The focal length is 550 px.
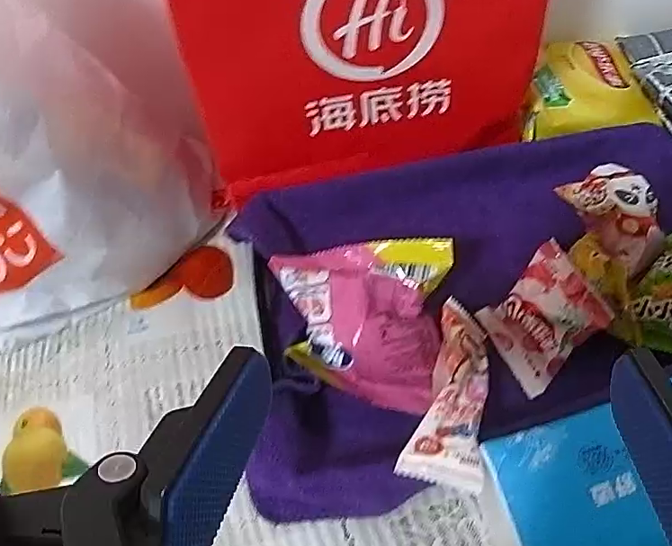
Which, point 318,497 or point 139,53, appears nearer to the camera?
point 318,497

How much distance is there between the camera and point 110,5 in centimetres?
34.4

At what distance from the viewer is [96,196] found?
0.31 m

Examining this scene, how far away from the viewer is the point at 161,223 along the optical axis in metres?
0.36

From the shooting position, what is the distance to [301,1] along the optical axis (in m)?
0.28

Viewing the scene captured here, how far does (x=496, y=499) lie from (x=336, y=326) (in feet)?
0.39

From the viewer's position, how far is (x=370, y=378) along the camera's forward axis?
298 mm

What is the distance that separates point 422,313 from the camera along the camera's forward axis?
0.31 m

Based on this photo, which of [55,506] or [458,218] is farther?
[458,218]

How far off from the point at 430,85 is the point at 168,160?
7.28 inches

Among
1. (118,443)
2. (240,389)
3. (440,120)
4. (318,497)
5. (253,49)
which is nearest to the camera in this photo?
(240,389)

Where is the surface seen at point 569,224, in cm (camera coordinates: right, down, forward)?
(16.9, -3.4, 37.4)

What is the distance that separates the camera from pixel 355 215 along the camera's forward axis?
0.39m

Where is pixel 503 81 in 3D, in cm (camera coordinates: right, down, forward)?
(11.1, -13.0, 34.6)

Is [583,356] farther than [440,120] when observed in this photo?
No

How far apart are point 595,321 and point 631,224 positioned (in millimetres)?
74

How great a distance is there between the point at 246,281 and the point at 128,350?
98 mm

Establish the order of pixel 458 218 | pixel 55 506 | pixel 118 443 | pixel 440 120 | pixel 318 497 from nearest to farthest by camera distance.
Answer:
pixel 55 506, pixel 318 497, pixel 118 443, pixel 440 120, pixel 458 218

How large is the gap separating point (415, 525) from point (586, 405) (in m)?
0.11

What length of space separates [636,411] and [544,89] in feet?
1.23

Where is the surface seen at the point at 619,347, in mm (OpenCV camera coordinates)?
(174, 50, 310)

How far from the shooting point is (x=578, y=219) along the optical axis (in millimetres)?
374

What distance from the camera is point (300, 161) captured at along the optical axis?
0.38 meters
